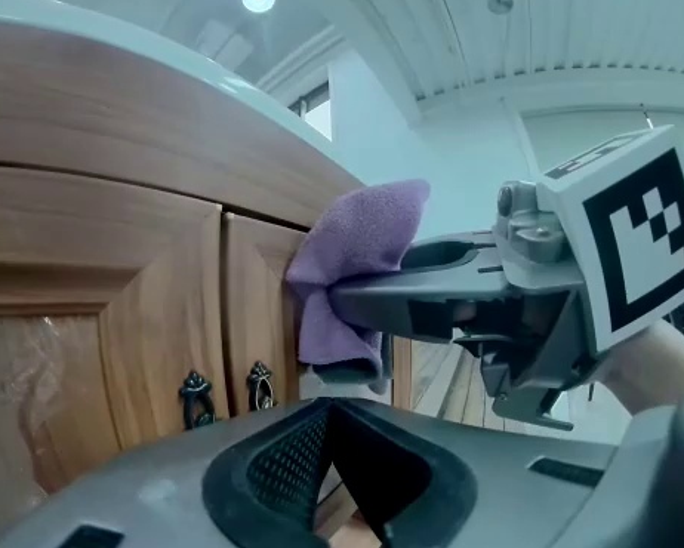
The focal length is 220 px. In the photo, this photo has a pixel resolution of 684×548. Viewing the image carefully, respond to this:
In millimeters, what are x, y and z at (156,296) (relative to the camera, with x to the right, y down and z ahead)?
(-74, 8, 72)

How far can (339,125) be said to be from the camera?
9.595ft

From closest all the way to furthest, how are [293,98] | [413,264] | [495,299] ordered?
[495,299], [413,264], [293,98]

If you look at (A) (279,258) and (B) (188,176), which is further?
(A) (279,258)

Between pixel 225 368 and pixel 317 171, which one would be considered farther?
pixel 317 171

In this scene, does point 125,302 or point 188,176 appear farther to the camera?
point 188,176

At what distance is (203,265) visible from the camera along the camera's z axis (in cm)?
9.0

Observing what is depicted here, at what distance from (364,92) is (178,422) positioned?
3.74 meters

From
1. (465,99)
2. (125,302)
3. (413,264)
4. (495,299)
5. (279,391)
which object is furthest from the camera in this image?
(465,99)

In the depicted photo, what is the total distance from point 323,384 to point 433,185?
2499 millimetres

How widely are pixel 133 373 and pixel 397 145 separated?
2950mm

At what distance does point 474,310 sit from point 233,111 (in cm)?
16.4

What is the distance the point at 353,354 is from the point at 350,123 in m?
3.45

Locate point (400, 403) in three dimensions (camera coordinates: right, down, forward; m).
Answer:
(0.085, 0.182, 0.284)

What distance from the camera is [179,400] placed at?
0.236 ft

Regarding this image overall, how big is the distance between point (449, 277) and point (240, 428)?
0.11m

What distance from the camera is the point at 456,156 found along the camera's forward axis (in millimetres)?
2086

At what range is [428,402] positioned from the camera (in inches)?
30.11

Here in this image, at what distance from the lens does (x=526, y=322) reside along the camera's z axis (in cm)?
8.4

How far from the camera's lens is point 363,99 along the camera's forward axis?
2.71 m

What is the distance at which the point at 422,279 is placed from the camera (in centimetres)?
10.8

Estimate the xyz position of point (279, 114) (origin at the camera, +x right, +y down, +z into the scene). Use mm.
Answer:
(-42, -114, 137)

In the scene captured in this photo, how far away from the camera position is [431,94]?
7.082 ft
